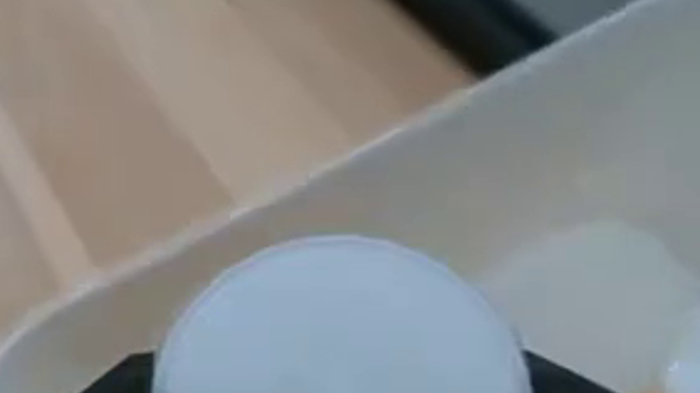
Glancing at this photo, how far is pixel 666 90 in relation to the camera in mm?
216

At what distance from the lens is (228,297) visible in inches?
3.81

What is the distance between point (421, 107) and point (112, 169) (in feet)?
0.36

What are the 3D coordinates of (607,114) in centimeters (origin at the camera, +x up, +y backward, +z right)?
(2.1, -21.4, 6.6)

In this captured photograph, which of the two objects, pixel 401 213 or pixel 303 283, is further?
pixel 401 213

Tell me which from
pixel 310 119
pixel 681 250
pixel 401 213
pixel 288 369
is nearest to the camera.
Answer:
pixel 288 369

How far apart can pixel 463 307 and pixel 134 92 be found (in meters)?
0.21

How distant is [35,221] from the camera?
0.24 m

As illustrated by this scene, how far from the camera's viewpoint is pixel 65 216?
0.24 m

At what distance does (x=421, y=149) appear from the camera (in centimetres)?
17.8

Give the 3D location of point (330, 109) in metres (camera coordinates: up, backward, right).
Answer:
(0.030, -0.282, -0.008)

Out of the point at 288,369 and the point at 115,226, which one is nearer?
the point at 288,369

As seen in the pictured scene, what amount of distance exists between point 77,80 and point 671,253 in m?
0.20

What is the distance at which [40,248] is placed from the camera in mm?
237

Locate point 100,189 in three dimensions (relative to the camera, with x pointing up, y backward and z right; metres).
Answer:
(0.002, -0.253, -0.082)

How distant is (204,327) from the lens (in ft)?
0.31

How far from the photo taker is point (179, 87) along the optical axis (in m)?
0.28

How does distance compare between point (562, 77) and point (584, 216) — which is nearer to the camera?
point (562, 77)

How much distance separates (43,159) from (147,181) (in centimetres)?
3.7

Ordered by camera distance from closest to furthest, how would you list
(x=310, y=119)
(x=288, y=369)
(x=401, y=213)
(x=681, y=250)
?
(x=288, y=369) < (x=401, y=213) < (x=681, y=250) < (x=310, y=119)

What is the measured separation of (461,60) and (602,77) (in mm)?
102

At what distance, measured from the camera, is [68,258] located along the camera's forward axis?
0.24 metres

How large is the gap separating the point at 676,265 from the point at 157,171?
15.8 centimetres
